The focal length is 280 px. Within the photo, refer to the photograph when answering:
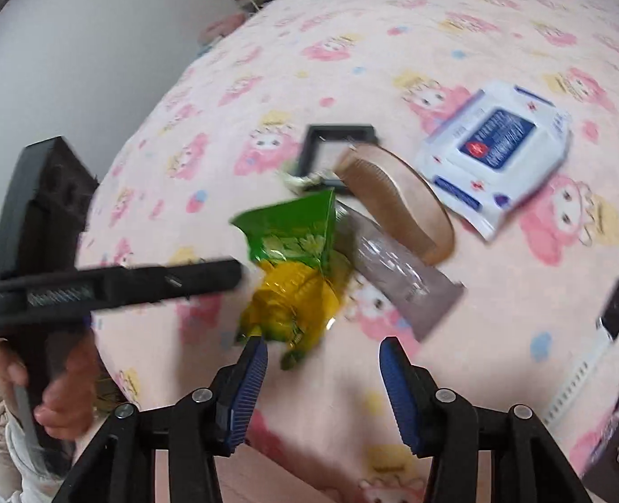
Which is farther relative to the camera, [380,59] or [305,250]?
[380,59]

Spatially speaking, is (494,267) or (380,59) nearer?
(494,267)

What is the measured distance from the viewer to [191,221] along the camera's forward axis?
303 millimetres

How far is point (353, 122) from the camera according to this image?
26.2cm

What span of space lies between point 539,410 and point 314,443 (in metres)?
0.16

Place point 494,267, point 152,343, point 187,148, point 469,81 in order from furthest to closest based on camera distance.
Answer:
point 187,148 > point 152,343 > point 469,81 > point 494,267

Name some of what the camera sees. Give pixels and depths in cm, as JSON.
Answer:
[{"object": "snack bag", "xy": [295, 278], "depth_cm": 19.4}, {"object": "grey-brown sachet", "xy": [398, 274], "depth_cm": 17.7}, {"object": "wooden comb", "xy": [398, 198], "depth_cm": 19.9}]

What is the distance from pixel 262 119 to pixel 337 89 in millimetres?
102

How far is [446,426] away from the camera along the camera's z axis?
0.06 metres

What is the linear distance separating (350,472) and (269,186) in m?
0.26

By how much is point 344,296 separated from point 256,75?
1.354ft

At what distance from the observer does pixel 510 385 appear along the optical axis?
121 mm

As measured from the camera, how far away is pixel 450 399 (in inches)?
2.60

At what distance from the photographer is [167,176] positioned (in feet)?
1.25

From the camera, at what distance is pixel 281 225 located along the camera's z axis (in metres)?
0.20

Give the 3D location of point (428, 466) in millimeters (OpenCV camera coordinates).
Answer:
(78, 141, 129)

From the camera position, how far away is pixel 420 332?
0.550 feet

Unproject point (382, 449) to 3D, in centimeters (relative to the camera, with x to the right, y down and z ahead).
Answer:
(4.9, 13.7, 15.0)
